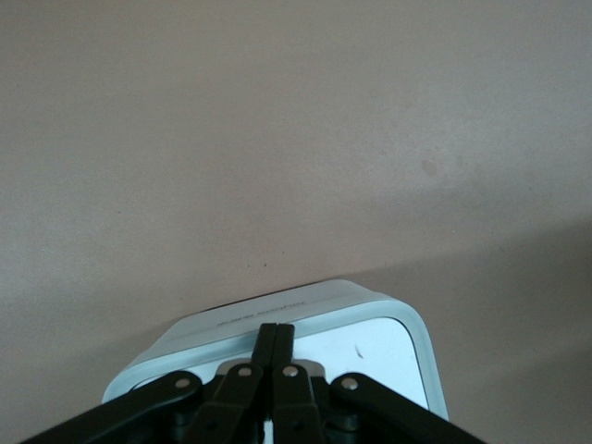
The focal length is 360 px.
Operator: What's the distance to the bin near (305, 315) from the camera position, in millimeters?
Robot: About 166 millimeters
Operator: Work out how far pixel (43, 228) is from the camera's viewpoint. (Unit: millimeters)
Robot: About 255 millimeters
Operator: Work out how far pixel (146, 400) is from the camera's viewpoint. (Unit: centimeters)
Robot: About 10.1 centimeters
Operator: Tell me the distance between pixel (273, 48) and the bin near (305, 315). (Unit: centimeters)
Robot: About 20.9 centimeters
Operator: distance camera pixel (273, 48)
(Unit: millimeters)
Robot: About 274 millimeters
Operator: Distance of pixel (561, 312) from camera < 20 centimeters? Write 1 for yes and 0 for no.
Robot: 0
